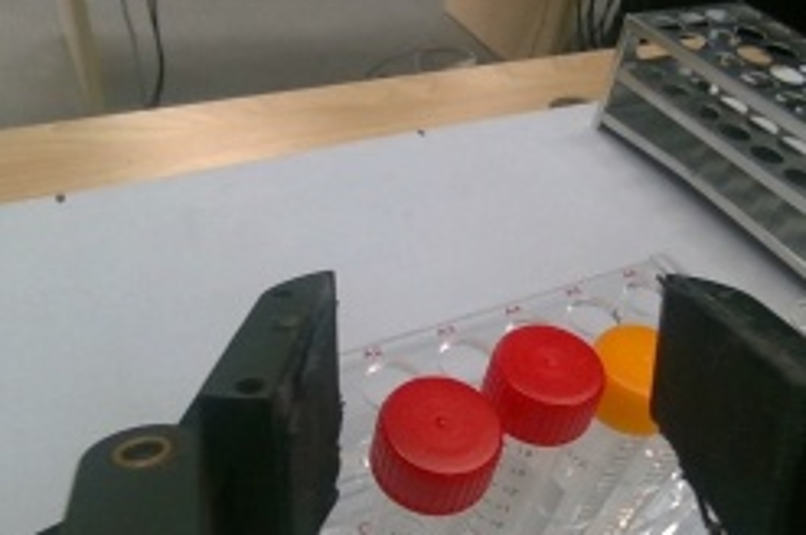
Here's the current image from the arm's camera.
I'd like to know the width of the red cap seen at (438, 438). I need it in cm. Maybe 2 cm.
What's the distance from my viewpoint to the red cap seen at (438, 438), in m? Roughly 0.11 m from the viewpoint.
